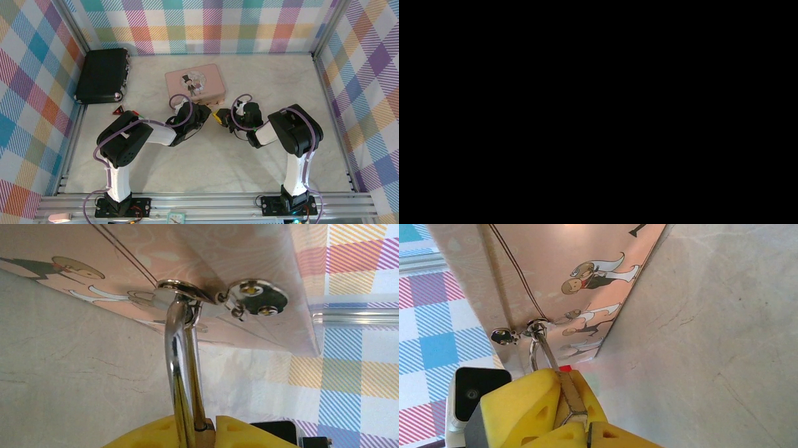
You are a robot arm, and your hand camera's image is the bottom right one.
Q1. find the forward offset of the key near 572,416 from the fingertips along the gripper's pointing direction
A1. 9 millimetres

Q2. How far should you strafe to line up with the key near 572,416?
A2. 6 millimetres to the left

